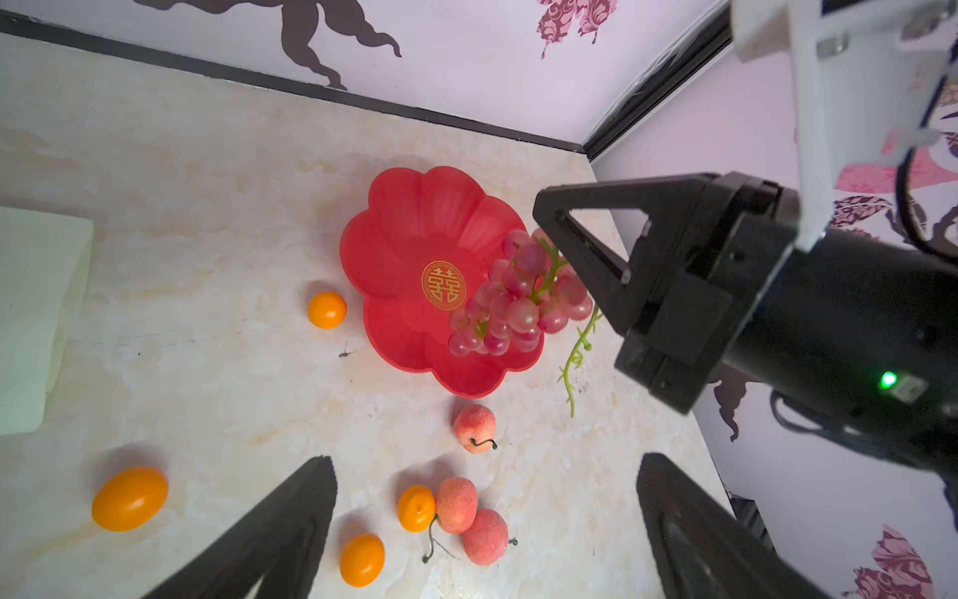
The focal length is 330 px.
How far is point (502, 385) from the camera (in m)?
0.405
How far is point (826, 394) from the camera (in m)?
0.107
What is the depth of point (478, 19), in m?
0.445
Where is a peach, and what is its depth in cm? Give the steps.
Position in the image: (457, 495)
Endpoints: (435, 505), (477, 505)
Size in the image = 477 - 435 = 42 px
Actual size ≈ 3.7 cm
Distance = focal length × actual size / size in the image = 330 × 3.7 / 42 = 29.1 cm
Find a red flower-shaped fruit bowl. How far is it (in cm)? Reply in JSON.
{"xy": [420, 248], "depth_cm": 40.6}
